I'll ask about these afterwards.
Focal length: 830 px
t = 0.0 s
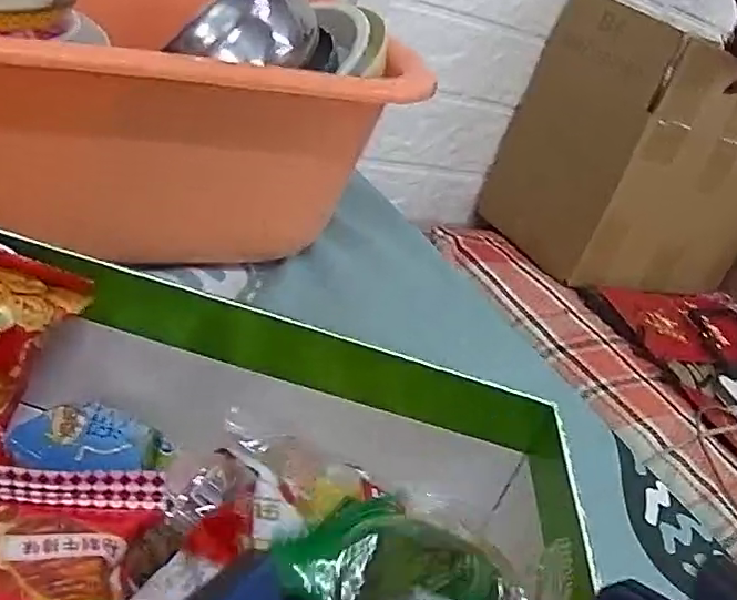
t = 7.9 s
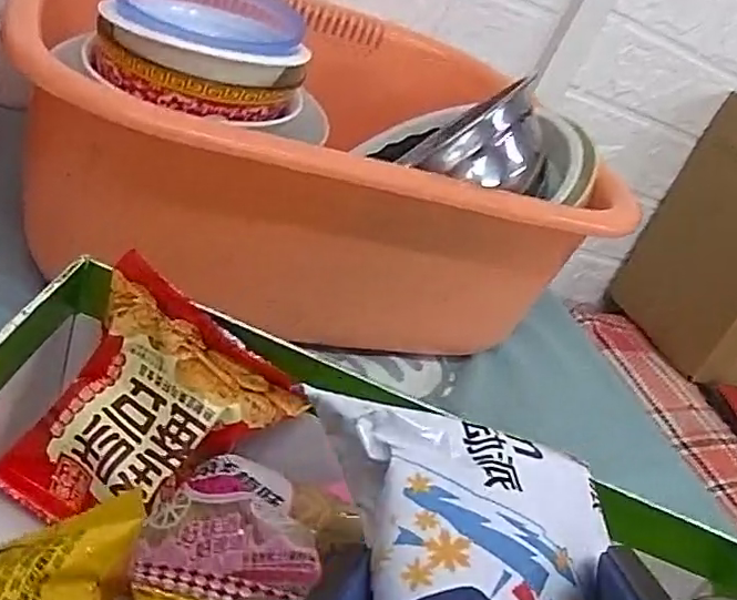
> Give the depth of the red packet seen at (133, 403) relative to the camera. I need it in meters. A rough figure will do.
roughly 0.26 m
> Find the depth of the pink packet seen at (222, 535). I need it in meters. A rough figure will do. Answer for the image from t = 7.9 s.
roughly 0.21 m
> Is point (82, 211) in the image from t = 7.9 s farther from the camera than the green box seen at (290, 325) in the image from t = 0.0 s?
yes
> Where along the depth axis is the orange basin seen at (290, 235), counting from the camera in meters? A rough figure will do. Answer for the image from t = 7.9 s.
roughly 0.34 m
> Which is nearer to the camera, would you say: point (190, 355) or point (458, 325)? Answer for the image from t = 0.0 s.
point (190, 355)
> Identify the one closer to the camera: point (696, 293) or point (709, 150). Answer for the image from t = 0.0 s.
point (709, 150)
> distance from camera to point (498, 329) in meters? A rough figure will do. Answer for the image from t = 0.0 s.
roughly 0.45 m
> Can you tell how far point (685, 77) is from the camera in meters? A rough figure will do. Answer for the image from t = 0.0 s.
roughly 0.62 m
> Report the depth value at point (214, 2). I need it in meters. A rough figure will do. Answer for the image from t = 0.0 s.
roughly 0.32 m
